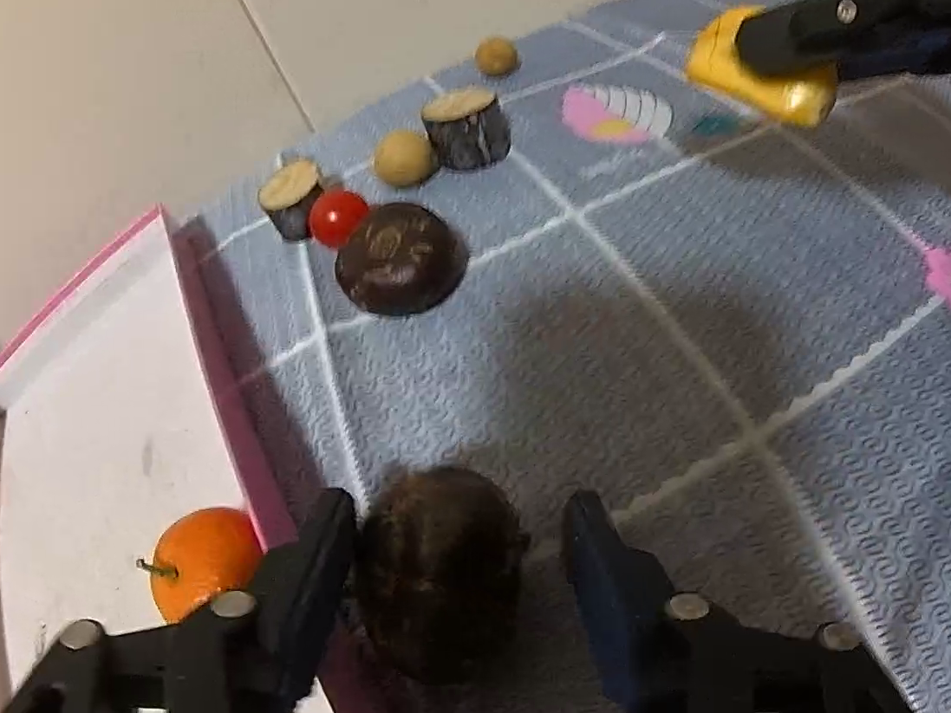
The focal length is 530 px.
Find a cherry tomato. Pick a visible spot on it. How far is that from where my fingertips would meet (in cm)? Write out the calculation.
Where the fingertips would meet: at (458, 501), depth ≈ 13.1 cm
Cherry tomato: at (337, 217), depth ≈ 20.4 cm
Forward = object depth - fingertip depth = 20.4 - 13.1 = 7.3 cm
Right of the fingertips ≈ -4.8 cm
Down from the fingertips ≈ -9.3 cm
Total distance = √(forward² + right² + down²) = √(7.3² + (-4.8)² + (-9.3)²) = 12.8 cm
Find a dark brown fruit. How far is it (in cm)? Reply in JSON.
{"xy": [437, 570], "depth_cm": 9.6}
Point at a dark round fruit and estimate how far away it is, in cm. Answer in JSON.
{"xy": [402, 271], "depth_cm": 17.0}
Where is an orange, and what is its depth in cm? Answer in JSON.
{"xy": [203, 561], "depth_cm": 11.1}
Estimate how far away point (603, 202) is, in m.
0.191
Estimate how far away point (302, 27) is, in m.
0.265
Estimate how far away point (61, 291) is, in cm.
24.9
